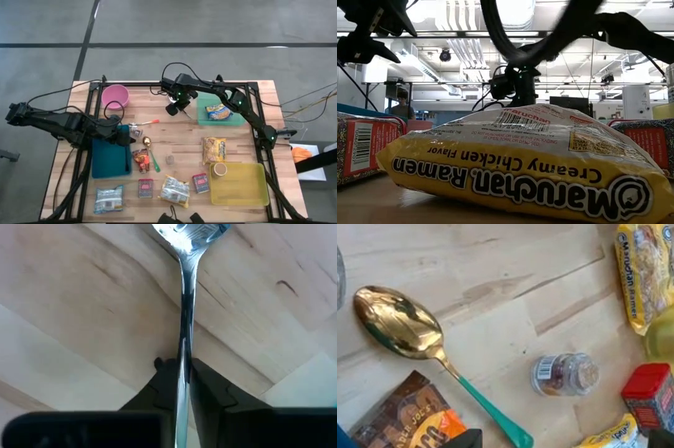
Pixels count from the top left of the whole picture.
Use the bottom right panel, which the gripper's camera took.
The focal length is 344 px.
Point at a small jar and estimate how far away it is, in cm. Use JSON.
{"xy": [564, 374], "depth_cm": 31.2}
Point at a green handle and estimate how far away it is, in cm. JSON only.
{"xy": [495, 413], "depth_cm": 29.6}
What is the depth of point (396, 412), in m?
0.24
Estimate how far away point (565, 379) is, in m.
0.31
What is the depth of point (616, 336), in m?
0.44
